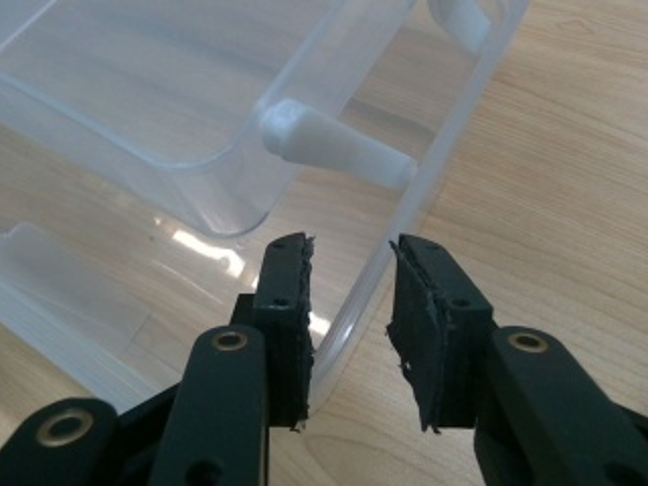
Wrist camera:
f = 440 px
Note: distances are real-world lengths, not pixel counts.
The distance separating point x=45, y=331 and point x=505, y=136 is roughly 25.4 centimeters.
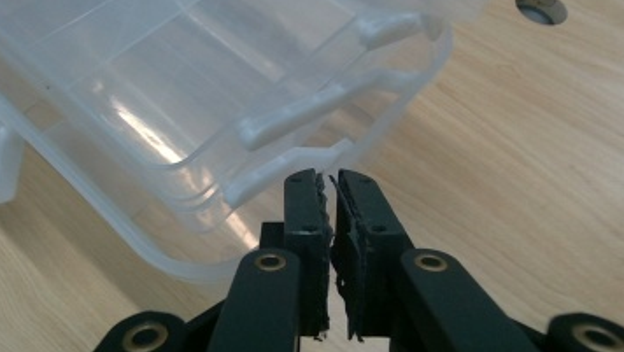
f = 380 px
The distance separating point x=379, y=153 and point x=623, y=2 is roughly 32.0 centimeters.
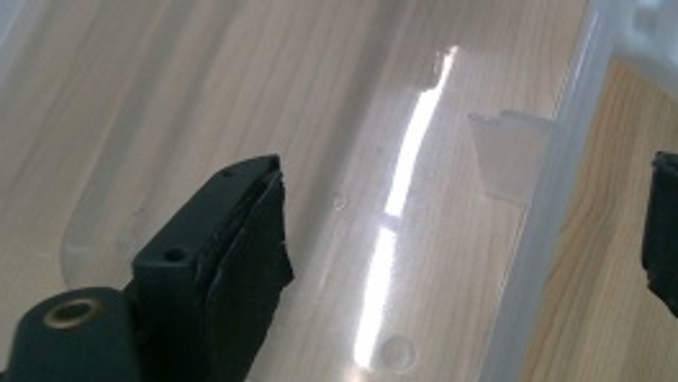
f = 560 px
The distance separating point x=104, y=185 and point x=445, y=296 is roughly 15.1 centimeters.
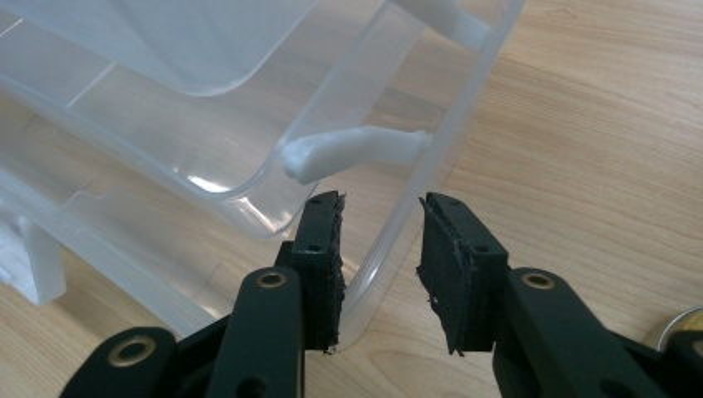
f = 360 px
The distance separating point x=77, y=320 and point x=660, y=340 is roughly 30.1 centimeters.
